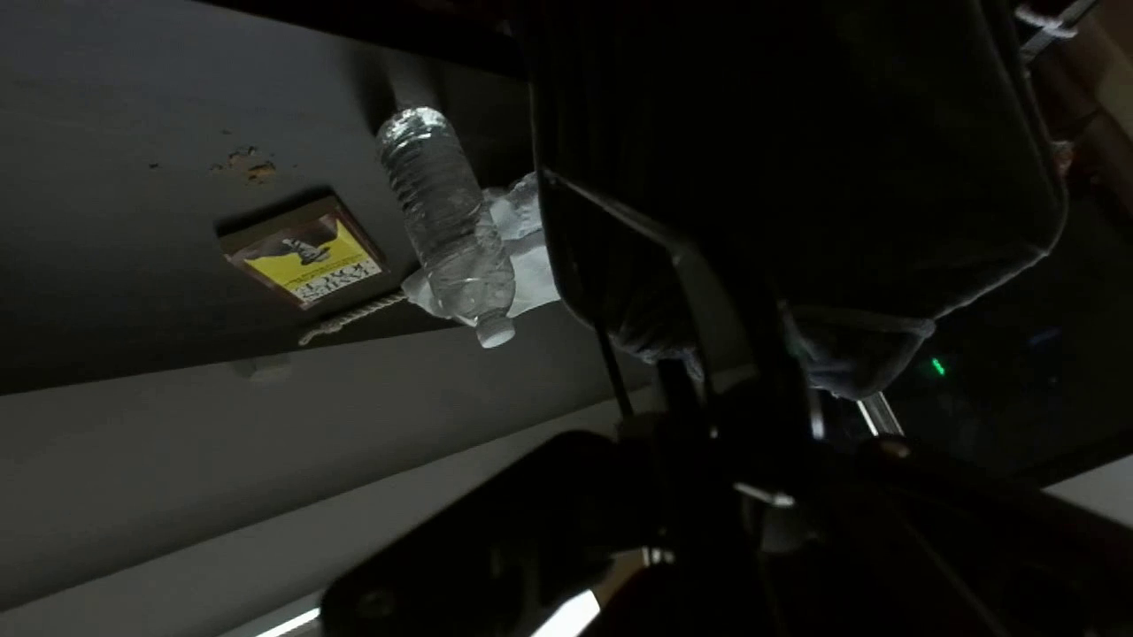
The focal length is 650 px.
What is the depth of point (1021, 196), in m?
0.516
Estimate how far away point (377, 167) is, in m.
0.553
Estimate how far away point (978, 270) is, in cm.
52.2
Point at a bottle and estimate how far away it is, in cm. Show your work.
Location: (451, 221)
Edges: (412, 243), (489, 211)
Size in pixels = sqrt((489 - 412)^2 + (243 - 211)^2) = 83 px
Real size: about 6.5 cm
Distance from the camera = focal length * real size / size in pixels = 650 * 6.5 / 83 = 50.9 cm
